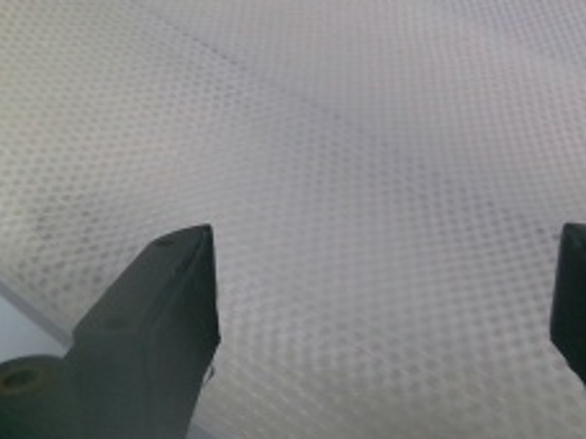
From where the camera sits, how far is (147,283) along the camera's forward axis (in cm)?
8.2

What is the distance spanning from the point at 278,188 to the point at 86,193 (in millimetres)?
64

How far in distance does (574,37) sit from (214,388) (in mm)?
218

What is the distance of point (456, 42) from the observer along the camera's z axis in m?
0.244

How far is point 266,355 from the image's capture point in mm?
157

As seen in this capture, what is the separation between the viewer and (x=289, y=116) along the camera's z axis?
219 mm

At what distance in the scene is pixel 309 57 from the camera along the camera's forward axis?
24.0 cm

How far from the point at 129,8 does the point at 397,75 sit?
118 millimetres

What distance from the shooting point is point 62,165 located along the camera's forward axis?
193 millimetres

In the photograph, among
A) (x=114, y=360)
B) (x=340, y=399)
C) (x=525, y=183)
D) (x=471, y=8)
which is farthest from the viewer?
(x=471, y=8)

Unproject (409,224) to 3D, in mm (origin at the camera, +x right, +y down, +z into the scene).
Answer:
(40, 2, 190)

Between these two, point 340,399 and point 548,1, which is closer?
point 340,399

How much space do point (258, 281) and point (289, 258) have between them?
0.013 m

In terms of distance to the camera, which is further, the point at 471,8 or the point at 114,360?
the point at 471,8

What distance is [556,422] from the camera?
0.142 metres

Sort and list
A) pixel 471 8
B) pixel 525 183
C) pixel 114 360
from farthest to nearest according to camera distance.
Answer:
pixel 471 8
pixel 525 183
pixel 114 360

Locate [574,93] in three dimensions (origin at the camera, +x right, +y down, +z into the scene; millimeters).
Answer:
(117, -52, 224)

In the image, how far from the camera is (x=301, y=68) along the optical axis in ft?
0.773

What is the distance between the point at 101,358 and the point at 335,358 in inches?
3.82

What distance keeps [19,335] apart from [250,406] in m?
0.082

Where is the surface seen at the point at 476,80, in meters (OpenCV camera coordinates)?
(0.077, -0.058, 0.230)

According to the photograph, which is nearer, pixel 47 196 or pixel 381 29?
pixel 47 196

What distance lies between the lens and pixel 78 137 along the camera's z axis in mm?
201
